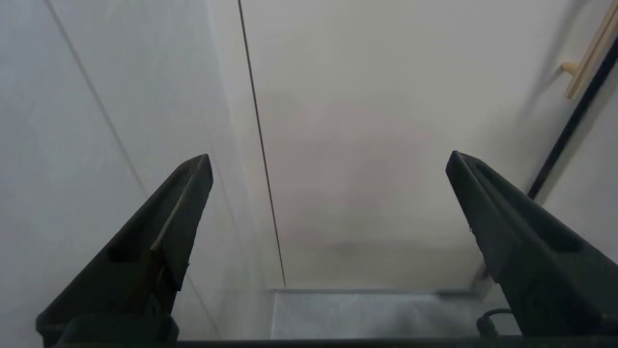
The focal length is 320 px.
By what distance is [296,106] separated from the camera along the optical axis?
0.371 metres

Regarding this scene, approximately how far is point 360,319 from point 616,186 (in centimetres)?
52.4

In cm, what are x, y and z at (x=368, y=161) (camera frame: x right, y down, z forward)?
(8.0, -2.2, 42.7)

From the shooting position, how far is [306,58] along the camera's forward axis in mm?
333

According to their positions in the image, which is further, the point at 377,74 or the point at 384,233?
the point at 384,233

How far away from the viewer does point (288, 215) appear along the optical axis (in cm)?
49.7

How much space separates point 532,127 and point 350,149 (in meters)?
0.233

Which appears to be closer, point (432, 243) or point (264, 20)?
point (264, 20)

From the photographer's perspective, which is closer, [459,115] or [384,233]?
[459,115]

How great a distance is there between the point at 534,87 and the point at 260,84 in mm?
316

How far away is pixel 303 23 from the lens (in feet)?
1.015

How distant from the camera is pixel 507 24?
0.317 meters

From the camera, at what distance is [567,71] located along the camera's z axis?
34.9 centimetres

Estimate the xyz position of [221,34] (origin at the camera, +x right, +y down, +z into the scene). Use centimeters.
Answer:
(-8.9, -14.6, 31.9)

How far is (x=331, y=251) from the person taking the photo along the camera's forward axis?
1.859ft

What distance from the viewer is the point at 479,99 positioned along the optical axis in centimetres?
36.8

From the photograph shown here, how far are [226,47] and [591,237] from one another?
0.658 meters
